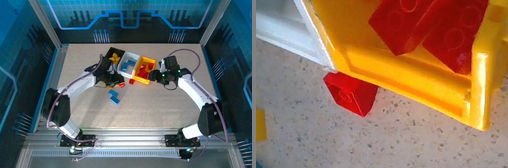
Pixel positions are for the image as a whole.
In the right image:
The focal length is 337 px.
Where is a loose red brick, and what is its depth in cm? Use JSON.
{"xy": [350, 93], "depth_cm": 25.7}
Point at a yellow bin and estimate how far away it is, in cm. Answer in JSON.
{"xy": [350, 16], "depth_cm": 22.1}
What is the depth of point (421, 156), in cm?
25.0
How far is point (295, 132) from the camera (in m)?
0.318
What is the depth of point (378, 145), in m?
0.270
